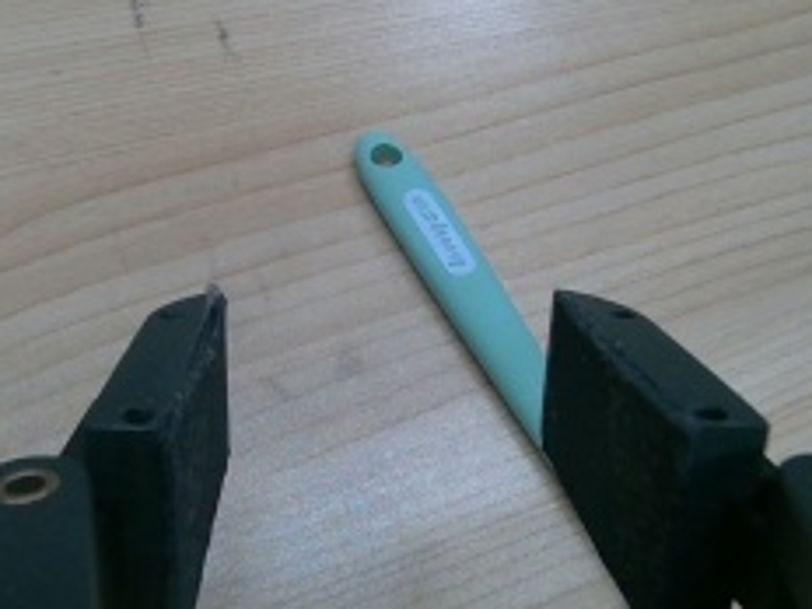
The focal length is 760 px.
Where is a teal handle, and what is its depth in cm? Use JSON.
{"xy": [421, 218], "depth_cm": 17.0}
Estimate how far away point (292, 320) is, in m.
0.165
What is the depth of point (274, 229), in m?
0.176
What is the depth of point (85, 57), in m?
0.199
